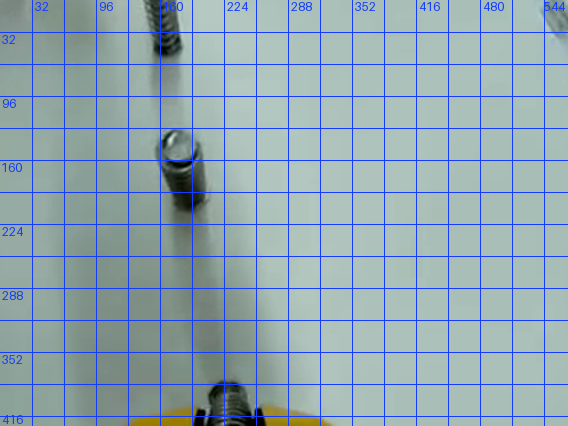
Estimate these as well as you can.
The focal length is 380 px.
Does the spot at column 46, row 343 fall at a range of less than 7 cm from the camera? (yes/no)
no
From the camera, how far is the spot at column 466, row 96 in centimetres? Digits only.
21.5
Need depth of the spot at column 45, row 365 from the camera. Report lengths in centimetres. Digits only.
13.6
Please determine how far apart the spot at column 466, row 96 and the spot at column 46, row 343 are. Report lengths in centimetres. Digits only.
27.7
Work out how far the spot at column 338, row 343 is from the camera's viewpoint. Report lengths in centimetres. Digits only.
16.4
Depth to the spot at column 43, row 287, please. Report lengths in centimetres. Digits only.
14.5
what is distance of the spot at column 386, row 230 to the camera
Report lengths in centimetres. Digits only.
18.1
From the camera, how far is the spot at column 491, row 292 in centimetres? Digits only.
18.5
